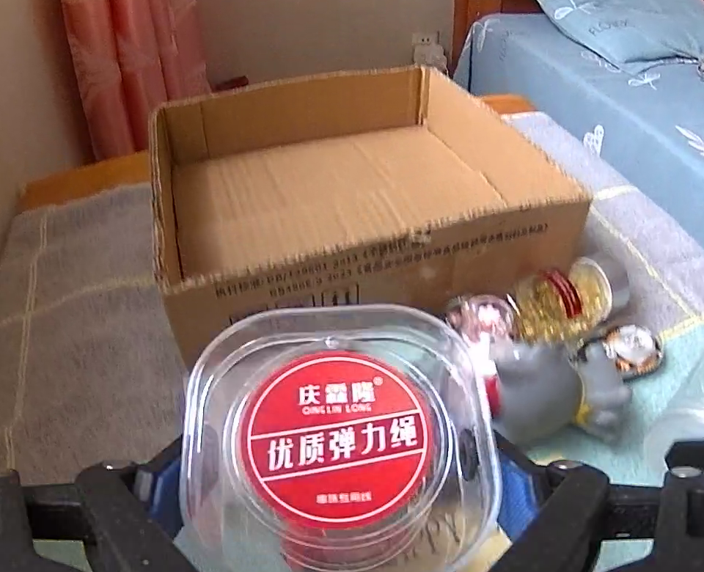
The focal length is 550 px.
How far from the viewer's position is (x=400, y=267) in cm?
28.9

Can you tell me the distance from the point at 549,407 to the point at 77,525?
221mm

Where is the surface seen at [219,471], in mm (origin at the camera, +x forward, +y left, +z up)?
(115, 29, -41)

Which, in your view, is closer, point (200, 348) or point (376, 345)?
point (376, 345)

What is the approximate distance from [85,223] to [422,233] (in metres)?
0.298

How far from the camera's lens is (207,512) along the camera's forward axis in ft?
0.357

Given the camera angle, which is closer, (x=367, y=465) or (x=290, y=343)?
(x=367, y=465)

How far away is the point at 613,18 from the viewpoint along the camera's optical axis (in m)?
1.111

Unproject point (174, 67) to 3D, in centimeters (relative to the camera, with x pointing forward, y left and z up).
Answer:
(80.0, 28.4, 35.3)

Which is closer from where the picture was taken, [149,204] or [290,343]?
[290,343]

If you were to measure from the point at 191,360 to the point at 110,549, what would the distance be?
0.219 meters

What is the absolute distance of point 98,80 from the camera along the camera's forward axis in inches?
26.99

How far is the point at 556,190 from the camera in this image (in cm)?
34.1

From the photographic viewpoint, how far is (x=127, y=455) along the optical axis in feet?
0.880

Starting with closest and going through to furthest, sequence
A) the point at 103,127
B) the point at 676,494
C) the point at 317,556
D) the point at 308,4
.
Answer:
the point at 676,494
the point at 317,556
the point at 103,127
the point at 308,4

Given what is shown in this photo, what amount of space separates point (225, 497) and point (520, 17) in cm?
145.8

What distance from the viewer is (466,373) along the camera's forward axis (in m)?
0.135

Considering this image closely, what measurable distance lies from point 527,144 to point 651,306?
0.475 ft

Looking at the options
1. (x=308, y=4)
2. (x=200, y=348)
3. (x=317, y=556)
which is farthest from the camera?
(x=308, y=4)

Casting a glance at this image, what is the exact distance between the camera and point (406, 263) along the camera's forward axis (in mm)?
290

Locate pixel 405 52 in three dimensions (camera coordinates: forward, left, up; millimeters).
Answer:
(1515, -160, 692)

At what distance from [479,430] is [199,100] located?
39.9 cm

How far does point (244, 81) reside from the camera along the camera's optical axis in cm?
138.9
